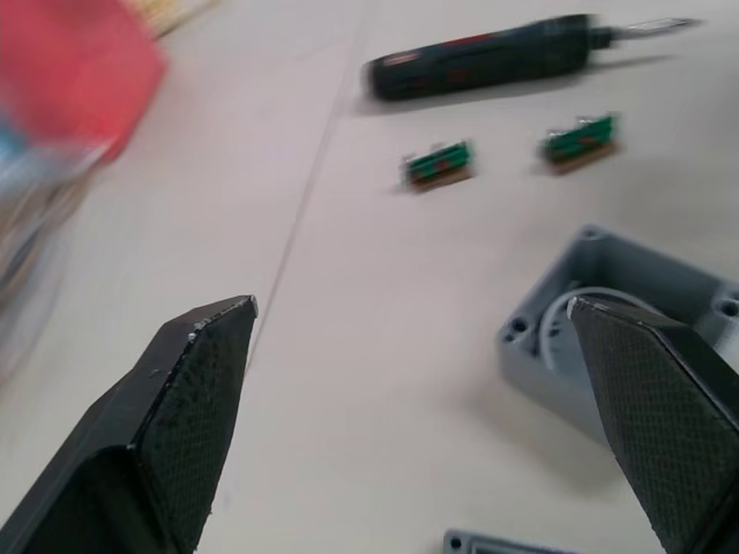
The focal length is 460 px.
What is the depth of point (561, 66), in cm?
31.4
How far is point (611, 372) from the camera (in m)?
0.09
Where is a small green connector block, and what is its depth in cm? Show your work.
Location: (445, 166)
Opposite edges: (406, 178), (472, 158)
Apparent size = √((472 − 406)² + (178 − 158)²) = 69 px
Real size ≈ 4.6 cm
Distance from the camera = focal length × real size ÷ apparent size = 460 × 4.6 ÷ 69 = 30.7 cm
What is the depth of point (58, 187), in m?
0.44
